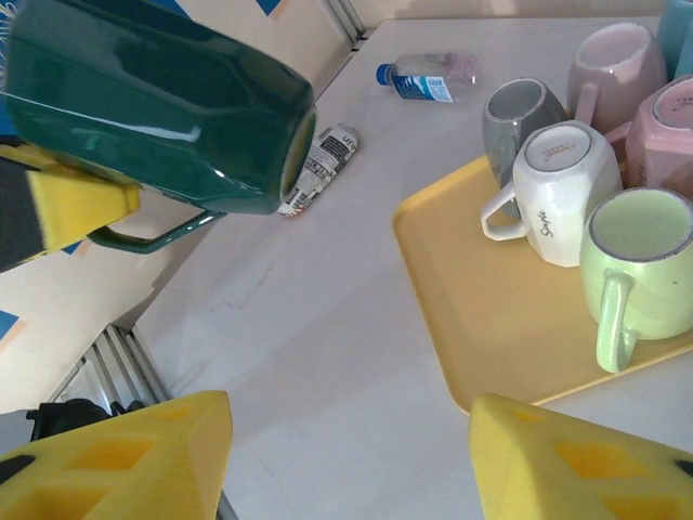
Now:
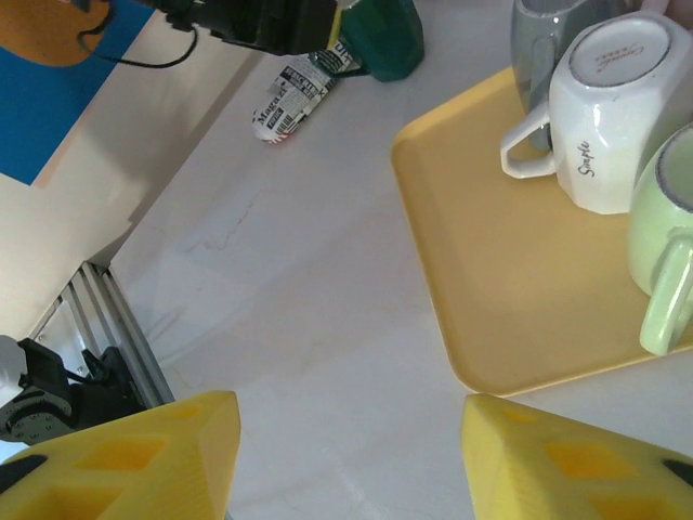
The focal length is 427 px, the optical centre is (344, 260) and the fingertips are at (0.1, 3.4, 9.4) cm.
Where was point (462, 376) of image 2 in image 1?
[461, 403]
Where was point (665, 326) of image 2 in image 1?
[612, 347]
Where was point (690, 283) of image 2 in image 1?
[623, 311]
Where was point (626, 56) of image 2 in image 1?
[563, 151]
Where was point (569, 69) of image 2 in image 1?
[524, 159]
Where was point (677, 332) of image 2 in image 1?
[626, 354]
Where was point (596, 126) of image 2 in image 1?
[548, 199]
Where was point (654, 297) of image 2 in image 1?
[601, 324]
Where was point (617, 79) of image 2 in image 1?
[558, 166]
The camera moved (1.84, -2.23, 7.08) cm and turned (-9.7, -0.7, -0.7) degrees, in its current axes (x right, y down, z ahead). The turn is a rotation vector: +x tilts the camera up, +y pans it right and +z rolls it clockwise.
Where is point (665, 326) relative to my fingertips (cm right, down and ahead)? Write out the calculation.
In image 1: (612, 347)
Lens distortion: small
Corrected for the turn = (612, 347) rotated by (9.7, 0.7, 0.7) degrees = (613, 277)
Shift in x = 613 − 665 = -52 px
Pixels from centre = 613 − 344 = 269 px
Depth = (focal length × move right − pixels from centre × move ahead) / shift = (427 × 1.84 − 269 × 7.08) / (-52) = (785.68 − 1904.52) / (-52) = -1118.84 / (-52) = 21.5 cm
Right of the camera ≈ 16.4 cm
Down from the camera ≈ 3.4 cm
From the fingertips = (right, down, depth) − fingertips = (16.4, 3.4, 21.5) − (0.1, 3.4, 9.4) = (16.3, 0.0, 12.1) cm
Between the fingers? no
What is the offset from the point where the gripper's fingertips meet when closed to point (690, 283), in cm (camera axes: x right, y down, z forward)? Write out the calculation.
In image 1: (623, 311)
Lens distortion: small
Corrected for the turn = (623, 311) rotated by (9.7, 0.7, 0.7) degrees = (628, 242)
Shift in x = 628 − 690 = -62 px
Pixels from centre = 628 − 344 = 284 px
Depth = (focal length × move right − pixels from centre × move ahead) / shift = (427 × 1.84 − 284 × 7.08) / (-62) = (785.68 − 2010.72) / (-62) = -1225.04 / (-62) = 19.8 cm
Right of the camera ≈ 16.3 cm
Down from the camera ≈ 1.1 cm
From the fingertips = (right, down, depth) − fingertips = (16.3, 1.1, 19.8) − (0.1, 3.4, 9.4) = (16.2, -2.3, 10.4) cm
Between the fingers? no
